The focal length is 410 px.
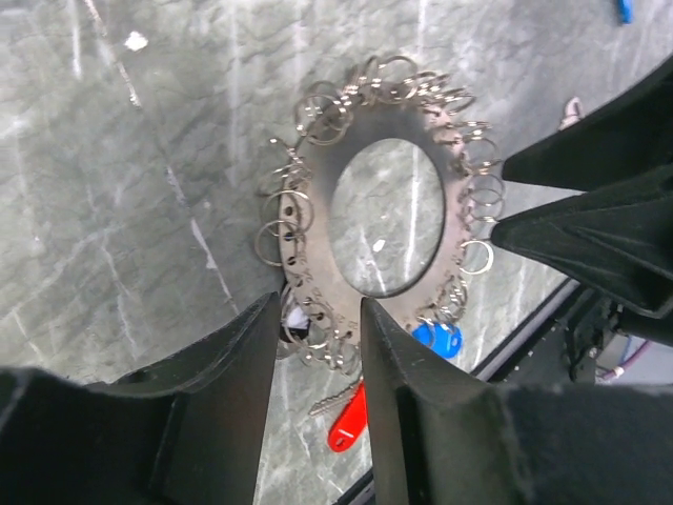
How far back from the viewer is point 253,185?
0.176m

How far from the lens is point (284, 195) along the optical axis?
0.183 metres

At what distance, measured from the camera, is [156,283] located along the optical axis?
16.0 centimetres

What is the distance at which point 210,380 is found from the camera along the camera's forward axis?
0.074 meters

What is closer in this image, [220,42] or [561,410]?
[561,410]

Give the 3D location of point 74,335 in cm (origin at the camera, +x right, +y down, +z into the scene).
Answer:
(-9.4, 2.9, 14.7)

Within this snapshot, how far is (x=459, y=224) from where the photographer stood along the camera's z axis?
26.0 centimetres

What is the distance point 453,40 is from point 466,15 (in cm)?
1.7

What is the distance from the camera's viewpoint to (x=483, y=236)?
0.279 meters

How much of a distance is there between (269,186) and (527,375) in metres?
0.292

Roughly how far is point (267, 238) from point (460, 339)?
0.160 metres

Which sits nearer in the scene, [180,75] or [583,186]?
[180,75]

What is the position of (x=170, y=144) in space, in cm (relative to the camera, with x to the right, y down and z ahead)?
(-6.1, -4.1, 15.3)

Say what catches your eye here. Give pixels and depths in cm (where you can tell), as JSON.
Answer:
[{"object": "blue key", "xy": [436, 339], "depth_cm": 26.1}, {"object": "red key", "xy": [349, 416]}]

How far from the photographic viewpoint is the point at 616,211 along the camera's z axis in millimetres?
169

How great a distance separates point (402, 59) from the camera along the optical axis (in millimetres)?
209

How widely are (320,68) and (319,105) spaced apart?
16 mm

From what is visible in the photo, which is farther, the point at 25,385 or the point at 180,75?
the point at 180,75
